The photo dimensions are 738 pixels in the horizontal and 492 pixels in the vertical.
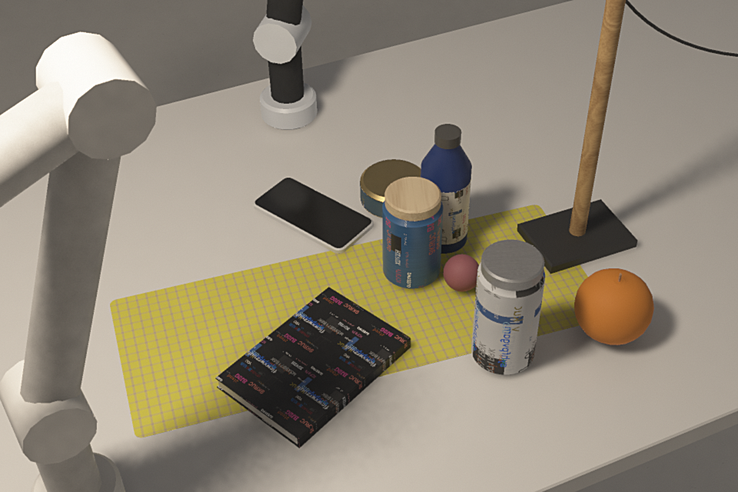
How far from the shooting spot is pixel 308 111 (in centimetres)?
142.5

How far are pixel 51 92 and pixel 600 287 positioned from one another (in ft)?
2.05

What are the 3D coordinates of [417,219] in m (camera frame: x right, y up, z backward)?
(0.052, 0.029, -1.130)

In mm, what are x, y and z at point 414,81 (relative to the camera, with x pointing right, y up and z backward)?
(67, 240, -1519)

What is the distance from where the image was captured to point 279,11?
52.10 inches

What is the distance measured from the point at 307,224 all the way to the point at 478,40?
0.49m

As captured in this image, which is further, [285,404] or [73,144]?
[285,404]

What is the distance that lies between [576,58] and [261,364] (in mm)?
741

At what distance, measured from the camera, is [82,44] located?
0.73 metres

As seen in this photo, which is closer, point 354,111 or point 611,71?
point 611,71

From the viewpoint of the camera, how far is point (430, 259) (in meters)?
1.18

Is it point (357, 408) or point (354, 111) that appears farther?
point (354, 111)

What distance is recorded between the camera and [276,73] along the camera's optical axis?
1.39m

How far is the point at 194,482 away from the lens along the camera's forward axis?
101.7 cm

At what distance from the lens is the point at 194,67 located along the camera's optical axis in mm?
3130

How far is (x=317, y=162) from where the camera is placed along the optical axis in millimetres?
1382

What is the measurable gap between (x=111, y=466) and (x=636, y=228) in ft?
2.24
